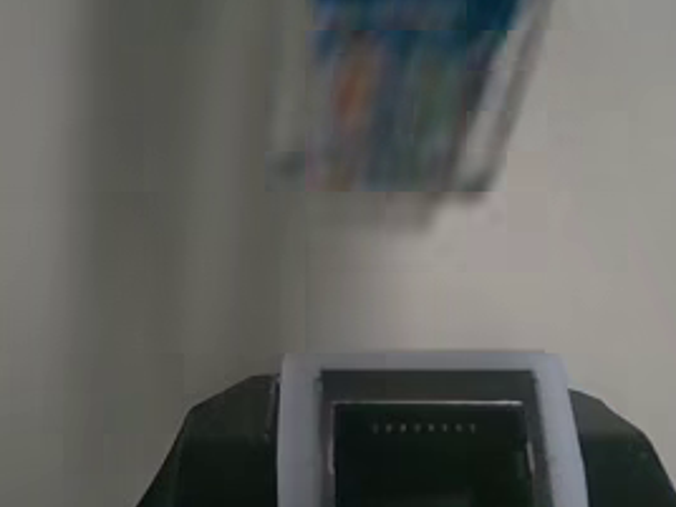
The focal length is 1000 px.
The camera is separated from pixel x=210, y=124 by 0.122 meters.
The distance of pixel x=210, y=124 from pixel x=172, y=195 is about 0.011 meters.
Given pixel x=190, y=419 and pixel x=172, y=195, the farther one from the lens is pixel x=172, y=195.
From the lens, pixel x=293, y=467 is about 0.071 meters away.
